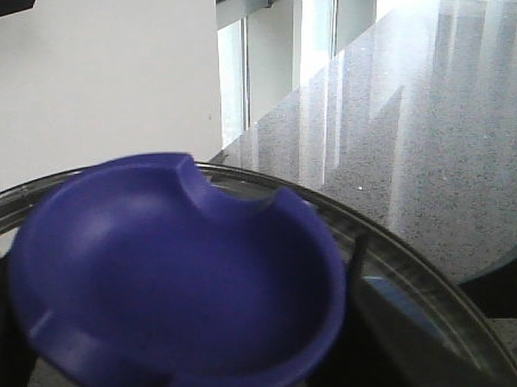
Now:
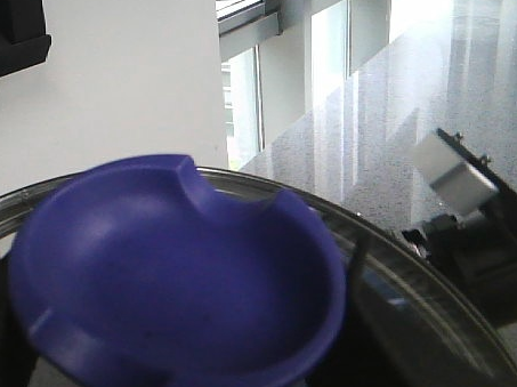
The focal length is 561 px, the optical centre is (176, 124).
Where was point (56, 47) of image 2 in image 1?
out of view
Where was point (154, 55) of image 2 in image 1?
[148, 13]
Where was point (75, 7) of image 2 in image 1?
out of view
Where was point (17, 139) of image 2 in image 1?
out of view
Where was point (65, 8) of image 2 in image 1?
out of view
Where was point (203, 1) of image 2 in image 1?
out of view
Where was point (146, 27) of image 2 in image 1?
out of view
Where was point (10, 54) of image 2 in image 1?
out of view
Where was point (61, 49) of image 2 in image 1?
out of view
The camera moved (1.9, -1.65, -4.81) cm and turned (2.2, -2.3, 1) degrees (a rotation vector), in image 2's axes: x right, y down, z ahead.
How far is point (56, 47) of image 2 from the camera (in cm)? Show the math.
Same point in image 1: out of view, so can't triangulate
Depth by eye ≈ 55.6 cm
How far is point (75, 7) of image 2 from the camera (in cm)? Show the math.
Same point in image 1: out of view, so can't triangulate
Depth by eye ≈ 56.9 cm
